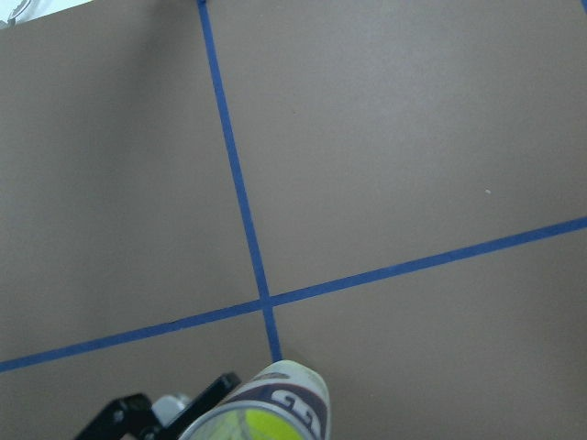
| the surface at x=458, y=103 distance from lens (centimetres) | 43.4 |
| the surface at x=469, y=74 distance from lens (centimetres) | 43.9 |
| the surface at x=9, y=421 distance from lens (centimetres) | 41.9 |
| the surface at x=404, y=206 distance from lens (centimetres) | 41.8 |
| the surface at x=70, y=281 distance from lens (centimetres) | 44.3 |
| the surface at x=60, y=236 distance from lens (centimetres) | 45.5 |
